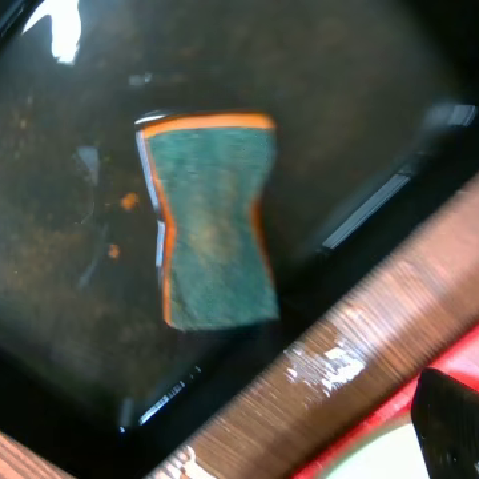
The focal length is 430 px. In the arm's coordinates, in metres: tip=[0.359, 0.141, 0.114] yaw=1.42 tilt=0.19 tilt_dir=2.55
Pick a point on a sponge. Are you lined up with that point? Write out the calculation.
Sponge: at (205, 152)
Going straight down, the gripper lands at: (179, 255)
Offset right in the picture: about 0.010 m
Offset up in the picture: about 0.044 m
Picture right, in the arm's axes = (cos(yaw), sin(yaw)) = (cos(1.42), sin(1.42)) = (0.150, 0.989)
Picture up, in the arm's axes = (-sin(yaw), cos(yaw)) = (-0.989, 0.150)
Move = offset right * picture right + offset up * picture up = 0.010 * (0.150, 0.989) + 0.044 * (-0.989, 0.150) = (-0.042, 0.016) m
Target = tip + move = (0.359, 0.141) + (-0.042, 0.016) = (0.317, 0.157) m
Distance to move = sqrt((-0.042)^2 + 0.016^2) = 0.045 m
Lined up (within 0.02 m)? 0.045 >= 0.02, so no
